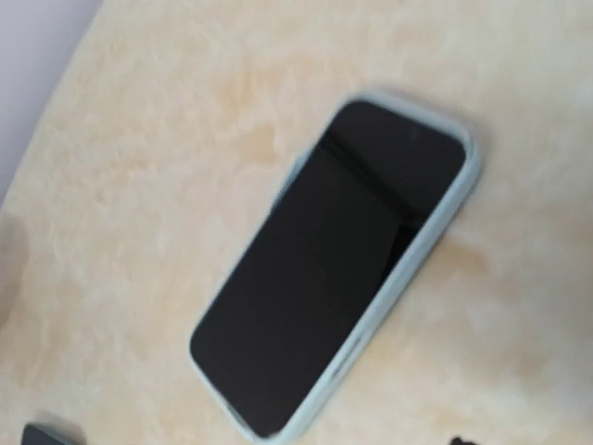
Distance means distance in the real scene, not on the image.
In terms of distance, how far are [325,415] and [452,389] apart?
5.4cm

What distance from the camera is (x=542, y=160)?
0.17 m

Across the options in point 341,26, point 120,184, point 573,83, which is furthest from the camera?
point 120,184

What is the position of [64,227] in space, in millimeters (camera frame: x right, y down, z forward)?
(-181, 4, 354)

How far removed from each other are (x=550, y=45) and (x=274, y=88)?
0.15 meters

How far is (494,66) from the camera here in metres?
0.19

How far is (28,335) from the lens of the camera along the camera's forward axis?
0.34 metres

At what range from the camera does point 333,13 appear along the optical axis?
0.845 ft

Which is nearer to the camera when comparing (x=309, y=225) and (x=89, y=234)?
(x=309, y=225)

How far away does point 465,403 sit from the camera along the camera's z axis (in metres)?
0.16

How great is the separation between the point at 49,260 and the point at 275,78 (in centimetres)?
23.3

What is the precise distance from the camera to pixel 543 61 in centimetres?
17.8

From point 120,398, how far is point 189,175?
0.452ft

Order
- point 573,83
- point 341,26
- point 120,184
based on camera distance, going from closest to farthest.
1. point 573,83
2. point 341,26
3. point 120,184

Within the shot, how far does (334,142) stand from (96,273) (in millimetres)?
193

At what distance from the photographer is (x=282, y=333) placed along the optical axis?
194 mm

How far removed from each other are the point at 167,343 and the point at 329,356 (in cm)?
10.9

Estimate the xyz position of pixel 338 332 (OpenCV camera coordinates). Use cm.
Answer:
(1.8, 4.2, 18.0)

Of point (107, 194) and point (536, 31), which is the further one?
point (107, 194)

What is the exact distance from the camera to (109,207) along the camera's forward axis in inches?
12.73

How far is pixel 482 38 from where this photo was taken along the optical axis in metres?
0.20

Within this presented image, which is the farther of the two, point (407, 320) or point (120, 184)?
point (120, 184)

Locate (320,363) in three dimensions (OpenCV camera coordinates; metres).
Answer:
(0.011, 0.055, 0.180)
